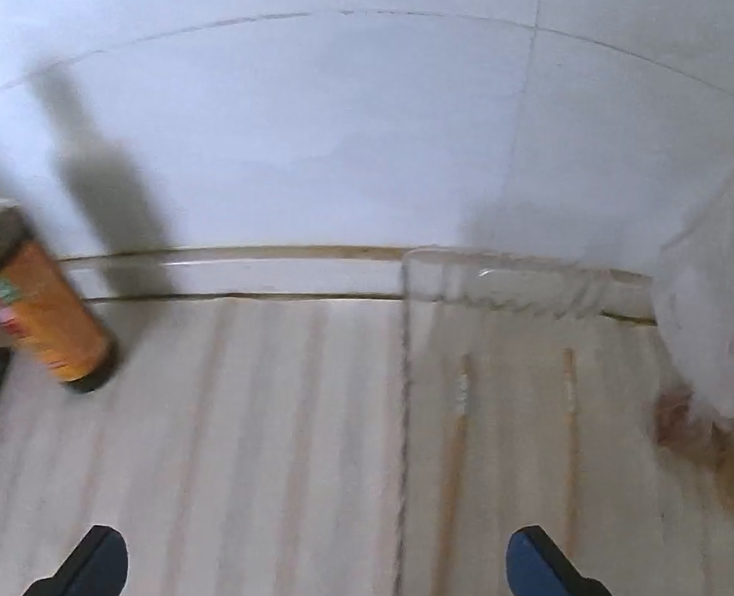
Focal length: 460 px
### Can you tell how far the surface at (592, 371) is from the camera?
347mm

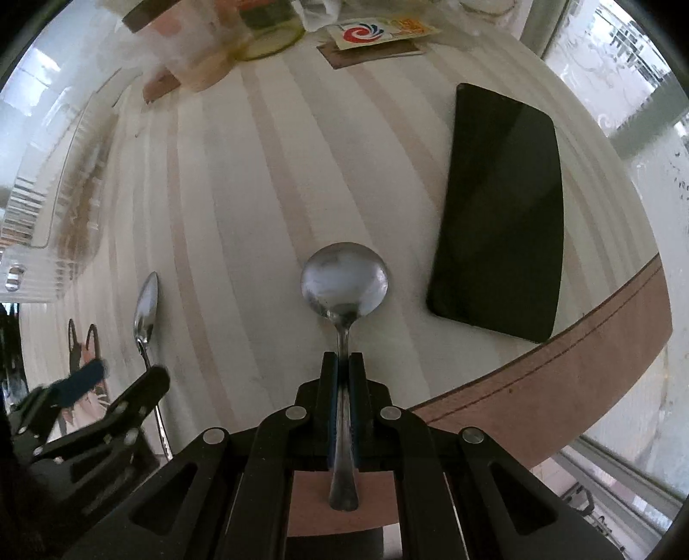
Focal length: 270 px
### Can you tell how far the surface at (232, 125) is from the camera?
160mm

